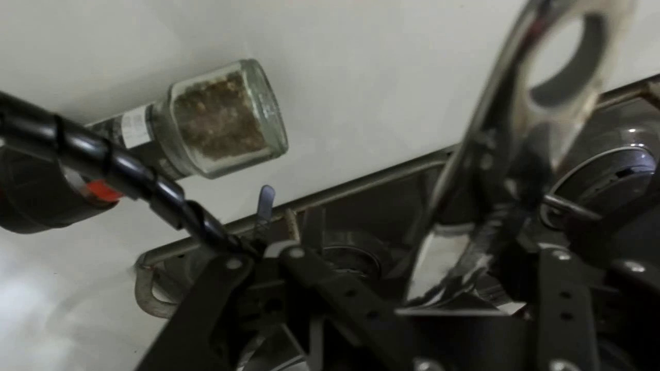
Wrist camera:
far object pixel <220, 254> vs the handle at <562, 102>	Pixel <220, 254>.
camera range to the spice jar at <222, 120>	0.150 m.
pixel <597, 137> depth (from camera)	0.253 m.
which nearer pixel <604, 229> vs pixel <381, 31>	Pixel <381, 31>.
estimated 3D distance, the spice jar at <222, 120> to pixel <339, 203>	0.107 m.
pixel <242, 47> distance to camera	0.167 m.
